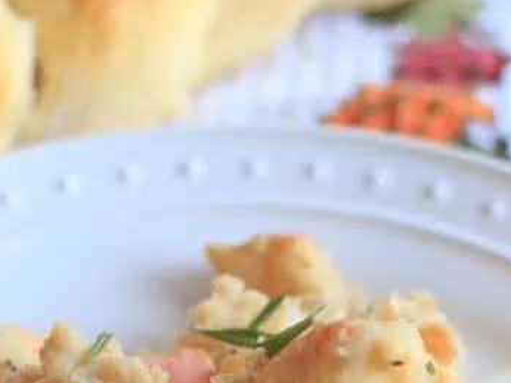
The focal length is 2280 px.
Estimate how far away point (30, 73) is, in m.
0.532
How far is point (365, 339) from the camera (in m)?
0.417
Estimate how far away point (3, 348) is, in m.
0.463
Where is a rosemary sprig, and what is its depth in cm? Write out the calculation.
Location: (259, 334)
Edge pixels: (194, 331), (315, 323)
Size in the image = sqrt((315 - 194)^2 + (331 - 323)^2) = 121 px
Physical size: about 2.4 cm
Distance = focal length * physical size / size in the image = 2280 * 2.4 / 121 = 45.2 cm
